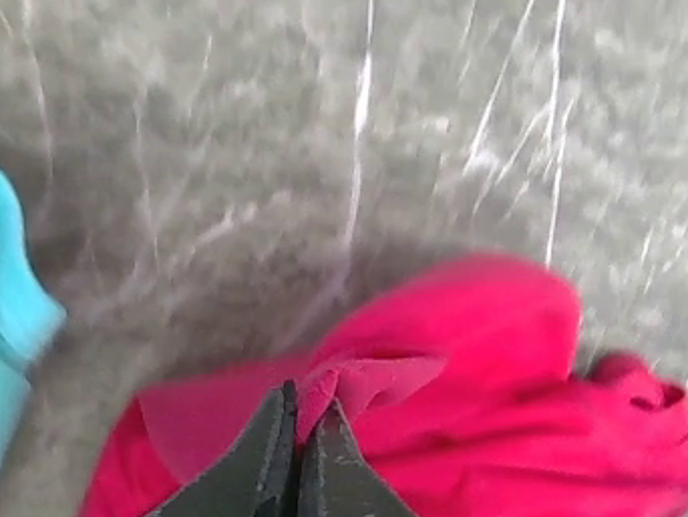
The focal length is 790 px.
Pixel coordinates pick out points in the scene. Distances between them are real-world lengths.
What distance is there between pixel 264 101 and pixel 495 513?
0.645 feet

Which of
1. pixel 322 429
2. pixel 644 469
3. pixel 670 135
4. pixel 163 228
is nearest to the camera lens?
pixel 322 429

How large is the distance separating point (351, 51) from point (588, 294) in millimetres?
176

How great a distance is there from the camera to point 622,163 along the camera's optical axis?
397mm

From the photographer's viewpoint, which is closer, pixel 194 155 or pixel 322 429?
pixel 322 429

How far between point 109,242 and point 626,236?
0.26 metres

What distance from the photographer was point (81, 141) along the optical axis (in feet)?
0.94

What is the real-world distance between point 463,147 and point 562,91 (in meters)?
0.06

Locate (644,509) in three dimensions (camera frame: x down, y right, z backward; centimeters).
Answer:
(11.9, 14.2, -36.5)

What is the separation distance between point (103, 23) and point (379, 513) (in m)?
0.24

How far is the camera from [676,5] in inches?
15.58

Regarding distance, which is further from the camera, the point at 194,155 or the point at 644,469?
the point at 644,469

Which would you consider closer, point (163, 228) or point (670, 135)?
point (163, 228)

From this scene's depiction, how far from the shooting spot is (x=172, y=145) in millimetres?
299

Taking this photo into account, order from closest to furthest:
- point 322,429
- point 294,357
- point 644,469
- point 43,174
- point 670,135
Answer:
point 322,429 → point 43,174 → point 294,357 → point 644,469 → point 670,135

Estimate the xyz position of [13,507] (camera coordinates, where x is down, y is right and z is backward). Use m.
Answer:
(0.095, -0.127, -0.293)

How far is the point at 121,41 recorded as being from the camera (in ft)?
0.94

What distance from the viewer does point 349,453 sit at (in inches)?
4.24

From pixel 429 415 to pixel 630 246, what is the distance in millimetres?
154

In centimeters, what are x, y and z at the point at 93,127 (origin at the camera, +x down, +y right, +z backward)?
(-4.7, -9.0, -28.6)

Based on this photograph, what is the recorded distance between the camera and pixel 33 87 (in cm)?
27.6

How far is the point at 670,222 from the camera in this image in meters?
0.42

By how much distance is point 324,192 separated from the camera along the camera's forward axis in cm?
32.9
